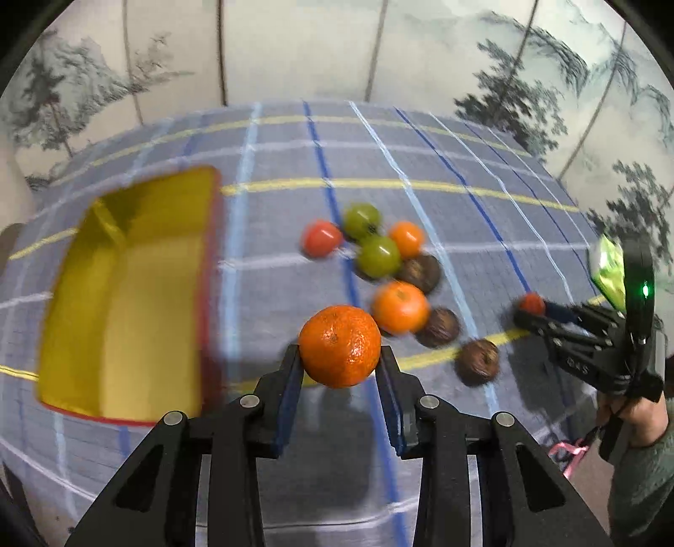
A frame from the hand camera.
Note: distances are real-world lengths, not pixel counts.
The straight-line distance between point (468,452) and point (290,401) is 6.3 cm.
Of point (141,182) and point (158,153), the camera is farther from point (158,153).
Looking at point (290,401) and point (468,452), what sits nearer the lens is point (468,452).
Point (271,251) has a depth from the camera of 23.2 cm.
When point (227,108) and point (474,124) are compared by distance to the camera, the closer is point (227,108).
